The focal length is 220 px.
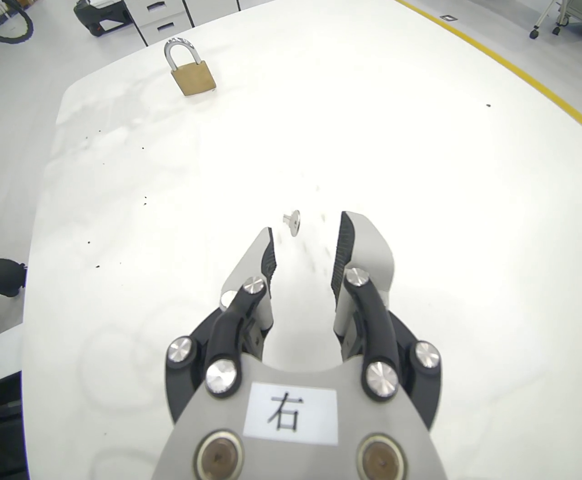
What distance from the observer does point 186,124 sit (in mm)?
257

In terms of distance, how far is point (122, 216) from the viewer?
0.212 metres

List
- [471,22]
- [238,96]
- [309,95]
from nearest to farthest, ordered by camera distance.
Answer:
[309,95]
[238,96]
[471,22]

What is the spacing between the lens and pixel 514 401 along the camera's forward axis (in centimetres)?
10.6

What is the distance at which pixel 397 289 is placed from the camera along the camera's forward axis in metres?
0.142

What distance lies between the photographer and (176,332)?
154mm

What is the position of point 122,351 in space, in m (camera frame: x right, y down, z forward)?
(-0.133, 0.094, 0.155)

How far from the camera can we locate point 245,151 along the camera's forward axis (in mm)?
220

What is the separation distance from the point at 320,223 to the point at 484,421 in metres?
0.153

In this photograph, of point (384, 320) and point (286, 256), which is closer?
point (384, 320)

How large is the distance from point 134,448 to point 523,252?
29.5cm

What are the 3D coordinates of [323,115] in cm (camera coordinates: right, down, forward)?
(3.2, -11.8, 22.3)

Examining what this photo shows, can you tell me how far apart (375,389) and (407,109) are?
0.795 ft

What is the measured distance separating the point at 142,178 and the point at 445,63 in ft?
1.200

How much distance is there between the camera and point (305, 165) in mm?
199

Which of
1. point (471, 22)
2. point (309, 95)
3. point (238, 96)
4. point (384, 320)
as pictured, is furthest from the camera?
point (471, 22)

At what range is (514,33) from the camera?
1502mm

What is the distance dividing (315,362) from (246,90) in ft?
0.985

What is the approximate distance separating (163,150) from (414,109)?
0.274m

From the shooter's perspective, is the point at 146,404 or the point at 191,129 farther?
the point at 191,129

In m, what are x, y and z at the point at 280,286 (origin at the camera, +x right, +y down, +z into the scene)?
(-0.009, 0.041, 0.156)

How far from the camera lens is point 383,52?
258mm

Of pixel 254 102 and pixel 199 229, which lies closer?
pixel 199 229
